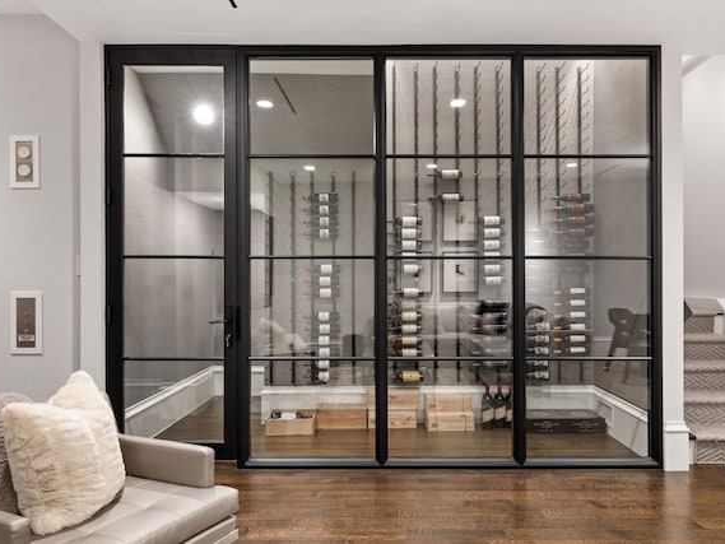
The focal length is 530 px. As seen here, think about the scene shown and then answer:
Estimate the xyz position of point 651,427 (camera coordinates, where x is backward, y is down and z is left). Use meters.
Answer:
(-3.38, 1.00, -1.87)

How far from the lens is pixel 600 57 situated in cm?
341

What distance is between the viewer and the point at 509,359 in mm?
3425

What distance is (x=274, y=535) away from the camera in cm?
252

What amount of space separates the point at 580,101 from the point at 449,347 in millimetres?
1802

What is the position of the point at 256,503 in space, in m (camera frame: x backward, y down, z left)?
(-2.89, 1.27, 0.58)

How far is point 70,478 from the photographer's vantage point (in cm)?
181

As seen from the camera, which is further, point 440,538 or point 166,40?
point 166,40

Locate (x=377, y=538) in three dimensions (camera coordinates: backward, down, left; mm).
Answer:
(-2487, 1256, -73)

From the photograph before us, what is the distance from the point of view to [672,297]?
132 inches

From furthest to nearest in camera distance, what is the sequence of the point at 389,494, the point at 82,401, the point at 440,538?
1. the point at 389,494
2. the point at 440,538
3. the point at 82,401

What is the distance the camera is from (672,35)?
3220 mm

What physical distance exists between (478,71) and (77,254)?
2864 mm

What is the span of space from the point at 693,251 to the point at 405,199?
336cm

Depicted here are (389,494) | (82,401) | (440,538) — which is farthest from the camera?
(389,494)

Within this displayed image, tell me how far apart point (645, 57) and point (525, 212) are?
128 centimetres

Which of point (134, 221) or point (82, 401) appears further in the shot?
point (134, 221)

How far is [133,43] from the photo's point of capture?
341 centimetres

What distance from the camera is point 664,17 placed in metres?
3.00

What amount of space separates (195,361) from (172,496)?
147 cm

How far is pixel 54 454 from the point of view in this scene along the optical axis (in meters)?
1.79

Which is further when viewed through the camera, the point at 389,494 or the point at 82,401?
the point at 389,494

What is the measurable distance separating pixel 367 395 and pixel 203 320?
1.18 m
